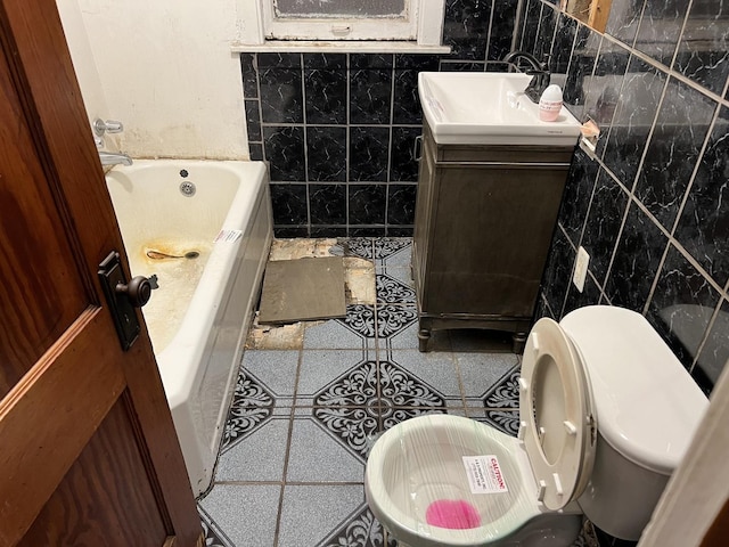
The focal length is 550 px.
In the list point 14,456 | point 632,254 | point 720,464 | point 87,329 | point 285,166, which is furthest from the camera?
point 285,166

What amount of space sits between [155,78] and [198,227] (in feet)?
2.19

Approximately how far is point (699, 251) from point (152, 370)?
1052mm

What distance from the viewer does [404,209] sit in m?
2.73

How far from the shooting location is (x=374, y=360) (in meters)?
2.05

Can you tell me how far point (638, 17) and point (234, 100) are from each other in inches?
65.8

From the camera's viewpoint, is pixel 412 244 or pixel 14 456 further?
pixel 412 244

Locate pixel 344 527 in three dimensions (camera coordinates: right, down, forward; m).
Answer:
(-0.05, 0.69, 1.50)

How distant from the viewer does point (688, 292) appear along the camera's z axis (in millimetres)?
1080

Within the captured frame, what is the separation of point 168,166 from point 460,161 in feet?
4.74

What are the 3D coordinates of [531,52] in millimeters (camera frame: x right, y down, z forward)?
(641, -847, 2104)

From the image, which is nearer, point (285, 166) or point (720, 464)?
point (720, 464)

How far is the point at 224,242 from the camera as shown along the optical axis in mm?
1957

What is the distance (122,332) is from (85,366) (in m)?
0.09

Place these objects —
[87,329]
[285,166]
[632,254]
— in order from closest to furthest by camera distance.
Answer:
[87,329], [632,254], [285,166]

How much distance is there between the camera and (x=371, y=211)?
2736 mm

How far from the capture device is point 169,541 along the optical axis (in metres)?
1.07

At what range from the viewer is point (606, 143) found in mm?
1460

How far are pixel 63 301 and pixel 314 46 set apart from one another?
1.89m

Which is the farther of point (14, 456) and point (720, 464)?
point (14, 456)

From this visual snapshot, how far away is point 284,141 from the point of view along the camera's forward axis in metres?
2.52

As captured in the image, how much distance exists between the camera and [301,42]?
92.0 inches

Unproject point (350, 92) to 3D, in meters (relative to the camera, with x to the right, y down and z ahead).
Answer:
(-0.06, -0.79, 2.40)
